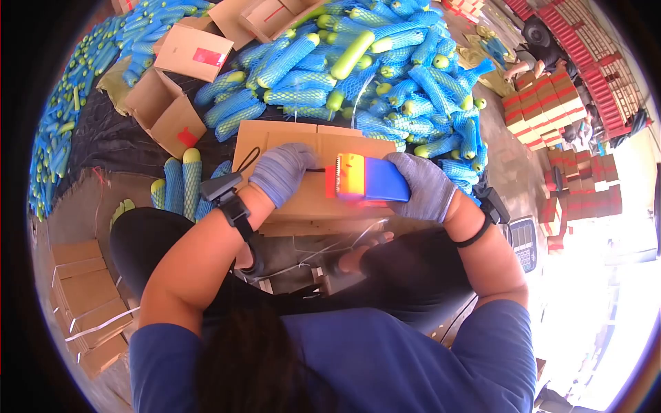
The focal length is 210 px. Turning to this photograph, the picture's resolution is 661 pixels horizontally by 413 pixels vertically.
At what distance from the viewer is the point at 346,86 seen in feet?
2.325

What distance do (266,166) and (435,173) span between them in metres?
0.266

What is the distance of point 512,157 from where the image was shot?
1.329m

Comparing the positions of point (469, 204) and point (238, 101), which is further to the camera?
point (238, 101)

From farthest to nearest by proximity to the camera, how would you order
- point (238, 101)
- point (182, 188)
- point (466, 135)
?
point (466, 135) > point (238, 101) > point (182, 188)

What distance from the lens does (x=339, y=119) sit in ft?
2.659

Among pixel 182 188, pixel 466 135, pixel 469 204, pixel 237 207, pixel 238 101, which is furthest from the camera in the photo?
pixel 466 135

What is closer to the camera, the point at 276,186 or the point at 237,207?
the point at 237,207

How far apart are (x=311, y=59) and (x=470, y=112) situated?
777 millimetres

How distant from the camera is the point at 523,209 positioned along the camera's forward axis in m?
1.131

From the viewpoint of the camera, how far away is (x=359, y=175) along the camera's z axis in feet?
0.933

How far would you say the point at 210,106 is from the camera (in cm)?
68.8

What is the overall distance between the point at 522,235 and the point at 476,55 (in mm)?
1719

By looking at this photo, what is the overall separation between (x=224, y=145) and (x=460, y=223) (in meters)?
0.811

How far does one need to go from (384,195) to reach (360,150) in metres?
0.164

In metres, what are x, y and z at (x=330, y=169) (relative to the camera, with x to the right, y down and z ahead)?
(-0.028, -0.060, 0.305)

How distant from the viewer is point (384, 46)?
607 millimetres

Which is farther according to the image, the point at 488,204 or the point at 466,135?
the point at 466,135

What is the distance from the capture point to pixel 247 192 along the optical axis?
0.292 meters

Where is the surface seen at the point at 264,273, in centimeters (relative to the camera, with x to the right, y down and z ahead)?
(-29.5, 22.0, 66.9)

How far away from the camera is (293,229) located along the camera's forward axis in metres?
0.702

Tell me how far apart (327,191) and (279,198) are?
0.263ft

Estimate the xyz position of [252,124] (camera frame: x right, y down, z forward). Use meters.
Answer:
(-0.312, -0.276, 0.587)
